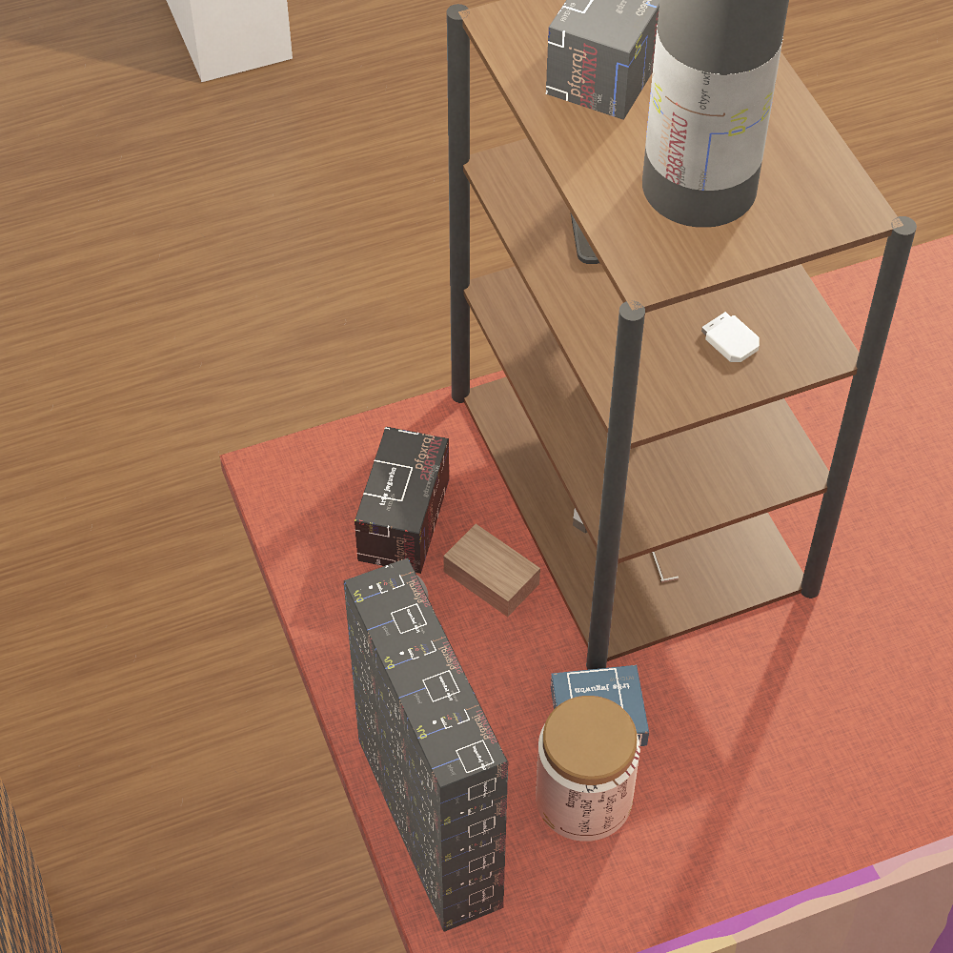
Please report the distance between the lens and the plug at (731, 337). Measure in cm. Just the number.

165

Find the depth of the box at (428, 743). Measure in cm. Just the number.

153

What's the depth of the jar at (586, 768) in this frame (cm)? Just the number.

168

